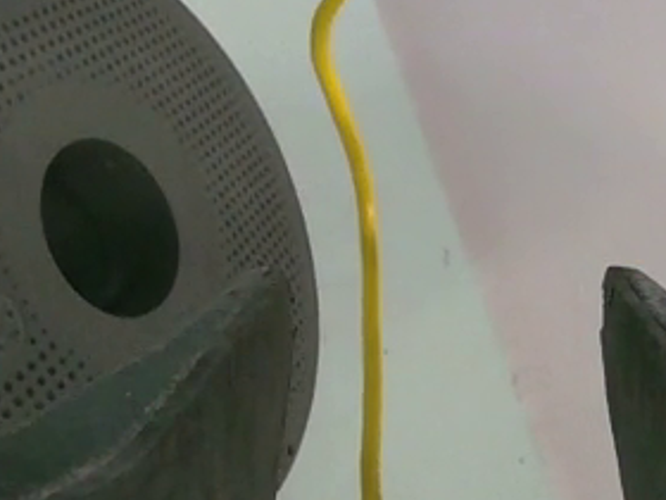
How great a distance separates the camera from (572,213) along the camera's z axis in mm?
661

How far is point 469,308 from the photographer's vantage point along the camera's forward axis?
2.149 ft

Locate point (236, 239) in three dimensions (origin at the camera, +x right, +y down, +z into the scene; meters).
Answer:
(-0.032, -0.004, 0.356)

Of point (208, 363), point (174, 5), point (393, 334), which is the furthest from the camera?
point (393, 334)

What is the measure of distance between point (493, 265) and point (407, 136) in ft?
0.364

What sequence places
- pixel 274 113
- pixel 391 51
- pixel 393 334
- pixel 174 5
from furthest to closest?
pixel 391 51, pixel 393 334, pixel 274 113, pixel 174 5

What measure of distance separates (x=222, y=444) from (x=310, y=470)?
0.371m

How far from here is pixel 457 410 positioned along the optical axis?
0.603 m

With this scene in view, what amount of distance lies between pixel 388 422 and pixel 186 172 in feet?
0.768

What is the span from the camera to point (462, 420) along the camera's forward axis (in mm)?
602

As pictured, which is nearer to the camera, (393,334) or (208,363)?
(208,363)

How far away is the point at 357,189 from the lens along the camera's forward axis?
557mm

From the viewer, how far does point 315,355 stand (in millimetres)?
372

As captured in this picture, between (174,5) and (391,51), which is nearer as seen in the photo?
(174,5)

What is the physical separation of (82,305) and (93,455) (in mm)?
211

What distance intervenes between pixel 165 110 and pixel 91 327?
85mm

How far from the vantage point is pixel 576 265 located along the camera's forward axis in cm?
66.7

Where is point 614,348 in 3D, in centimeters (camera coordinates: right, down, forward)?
(3.7, 1.3, 13.3)

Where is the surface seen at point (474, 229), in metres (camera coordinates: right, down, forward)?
(0.097, -0.014, 0.691)

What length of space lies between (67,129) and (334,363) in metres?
0.237

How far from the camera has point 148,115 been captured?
335 millimetres

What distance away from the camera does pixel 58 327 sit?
0.920 feet
